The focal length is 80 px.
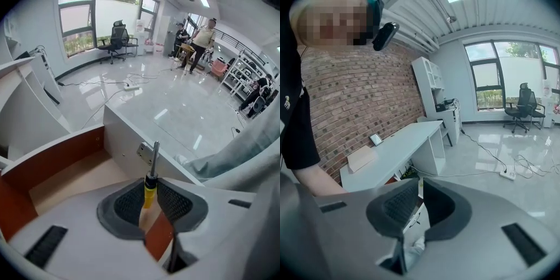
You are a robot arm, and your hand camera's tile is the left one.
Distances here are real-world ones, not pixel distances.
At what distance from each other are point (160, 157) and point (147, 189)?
58 millimetres

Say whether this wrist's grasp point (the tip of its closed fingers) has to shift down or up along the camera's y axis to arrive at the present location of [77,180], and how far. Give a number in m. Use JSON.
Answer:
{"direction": "down", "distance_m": 0.051}

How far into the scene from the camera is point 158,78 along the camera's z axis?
132.5 cm

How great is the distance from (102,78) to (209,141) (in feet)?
6.319

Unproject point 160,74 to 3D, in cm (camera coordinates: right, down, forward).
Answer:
(40.8, -141.2, 142.7)

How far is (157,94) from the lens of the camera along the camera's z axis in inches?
41.73

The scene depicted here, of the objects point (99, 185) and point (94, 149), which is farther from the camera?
point (94, 149)

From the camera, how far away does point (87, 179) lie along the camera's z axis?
7.26 inches

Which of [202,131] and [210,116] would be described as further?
[210,116]

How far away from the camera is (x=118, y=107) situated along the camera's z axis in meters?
0.889

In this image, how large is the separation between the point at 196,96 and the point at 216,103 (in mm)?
551

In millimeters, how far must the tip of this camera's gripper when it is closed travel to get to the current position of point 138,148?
66

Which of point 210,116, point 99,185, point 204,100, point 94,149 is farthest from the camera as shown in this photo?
point 204,100

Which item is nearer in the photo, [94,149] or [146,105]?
[94,149]

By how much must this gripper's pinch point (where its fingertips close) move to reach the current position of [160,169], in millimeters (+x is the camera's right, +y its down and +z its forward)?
(18, 4, 36)

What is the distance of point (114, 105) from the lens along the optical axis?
900 mm

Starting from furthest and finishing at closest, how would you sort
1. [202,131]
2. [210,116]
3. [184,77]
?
1. [184,77]
2. [210,116]
3. [202,131]

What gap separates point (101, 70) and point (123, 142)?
203.7cm

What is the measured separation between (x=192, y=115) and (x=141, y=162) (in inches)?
43.83

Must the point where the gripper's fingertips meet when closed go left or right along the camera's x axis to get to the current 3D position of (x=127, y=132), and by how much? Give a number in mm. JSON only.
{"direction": "left", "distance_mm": 44}

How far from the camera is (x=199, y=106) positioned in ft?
3.451

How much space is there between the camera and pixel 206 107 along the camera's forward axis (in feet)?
3.534

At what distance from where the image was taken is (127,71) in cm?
136.8

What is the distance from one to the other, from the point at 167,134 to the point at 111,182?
0.704 m

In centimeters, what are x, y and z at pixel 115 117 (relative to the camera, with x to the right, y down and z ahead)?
(-5.1, -4.6, 16.7)

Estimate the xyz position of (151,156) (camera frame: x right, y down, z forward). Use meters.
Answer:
(0.020, 0.028, 0.139)

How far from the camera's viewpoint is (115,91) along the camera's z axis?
1.018m
